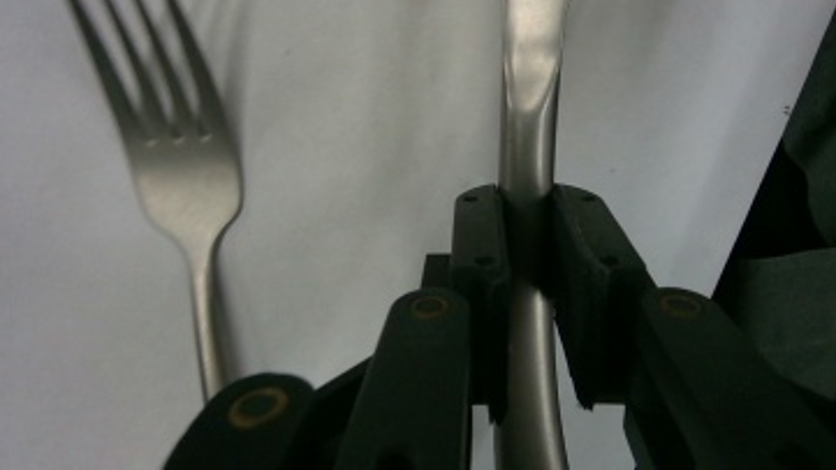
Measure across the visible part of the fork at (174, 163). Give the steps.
Physical span ≈ 2.4 cm
Edges: (135, 177), (233, 143)
Span in the image = √((233 − 135)² + (177 − 143)²) = 104 px
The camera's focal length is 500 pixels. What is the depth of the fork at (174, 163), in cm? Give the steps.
Distance from the camera = focal length × physical span ÷ span in the image = 500 × 2.4 ÷ 104 = 11.5 cm
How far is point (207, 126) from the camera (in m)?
0.121
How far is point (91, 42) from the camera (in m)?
0.114
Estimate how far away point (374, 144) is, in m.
0.131
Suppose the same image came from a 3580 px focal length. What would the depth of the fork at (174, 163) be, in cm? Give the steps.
Distance from the camera = focal length × physical span ÷ span in the image = 3580 × 2.4 ÷ 104 = 82.6 cm
